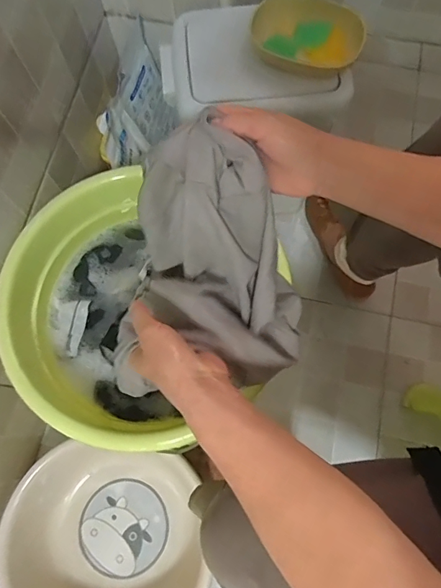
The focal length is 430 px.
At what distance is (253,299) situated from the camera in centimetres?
45.5

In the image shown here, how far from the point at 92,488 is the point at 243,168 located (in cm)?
64.6

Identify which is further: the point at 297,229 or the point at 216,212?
the point at 297,229

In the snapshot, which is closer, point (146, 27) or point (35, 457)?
point (146, 27)

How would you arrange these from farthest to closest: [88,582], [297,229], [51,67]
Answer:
[297,229] > [88,582] > [51,67]

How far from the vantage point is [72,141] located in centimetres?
67.8

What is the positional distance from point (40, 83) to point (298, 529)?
587 mm

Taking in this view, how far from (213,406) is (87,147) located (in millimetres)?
545

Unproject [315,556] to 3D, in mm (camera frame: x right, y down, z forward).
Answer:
(62, 171, 279)

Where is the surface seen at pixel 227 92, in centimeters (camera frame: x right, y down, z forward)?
(0.9, -27.2, 57.7)

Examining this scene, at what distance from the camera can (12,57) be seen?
0.502 m

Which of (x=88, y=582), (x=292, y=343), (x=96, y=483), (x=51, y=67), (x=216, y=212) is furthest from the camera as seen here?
(x=96, y=483)

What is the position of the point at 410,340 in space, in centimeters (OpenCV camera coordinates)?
(37.2, 9.2, 83.9)

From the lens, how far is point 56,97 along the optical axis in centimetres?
60.3

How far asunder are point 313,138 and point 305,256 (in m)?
0.499

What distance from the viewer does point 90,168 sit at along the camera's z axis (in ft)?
2.391

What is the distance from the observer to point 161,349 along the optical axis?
369 mm

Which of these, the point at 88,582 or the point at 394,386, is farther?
the point at 394,386

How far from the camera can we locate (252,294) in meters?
0.453

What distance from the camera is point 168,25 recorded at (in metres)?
0.686

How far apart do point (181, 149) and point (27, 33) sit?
29.3 cm

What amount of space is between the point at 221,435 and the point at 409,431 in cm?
58.7

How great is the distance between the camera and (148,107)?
0.766m
